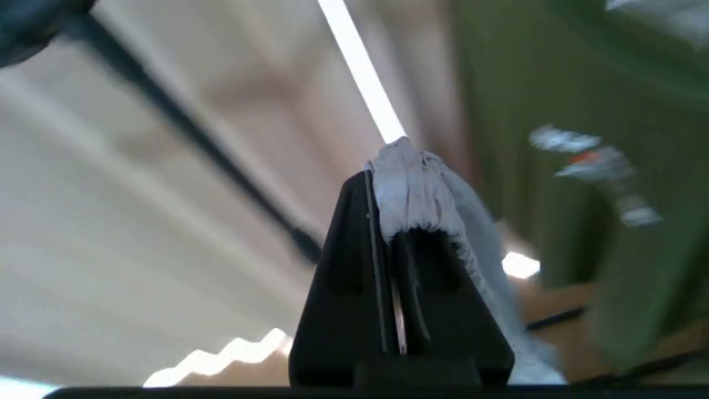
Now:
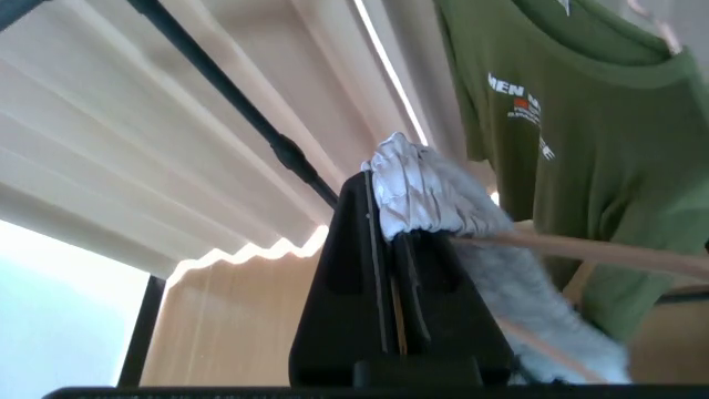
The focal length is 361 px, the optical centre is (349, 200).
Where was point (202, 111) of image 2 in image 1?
[181, 203]
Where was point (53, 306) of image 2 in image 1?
out of view
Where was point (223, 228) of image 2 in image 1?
[205, 331]
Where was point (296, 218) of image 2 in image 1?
[290, 307]
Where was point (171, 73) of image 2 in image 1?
[144, 165]
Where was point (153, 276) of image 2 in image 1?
hidden
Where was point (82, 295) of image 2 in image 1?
out of view
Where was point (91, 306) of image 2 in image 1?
out of view
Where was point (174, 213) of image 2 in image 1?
[146, 322]
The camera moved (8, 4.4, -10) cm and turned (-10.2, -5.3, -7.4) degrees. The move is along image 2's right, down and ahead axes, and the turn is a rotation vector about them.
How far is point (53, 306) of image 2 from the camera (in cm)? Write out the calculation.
Match in image 1: out of view, so can't triangulate
Estimated depth ~ 133.8 cm
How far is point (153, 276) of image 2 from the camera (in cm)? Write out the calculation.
Match in image 1: hidden, so can't triangulate
Estimated depth ~ 173.4 cm
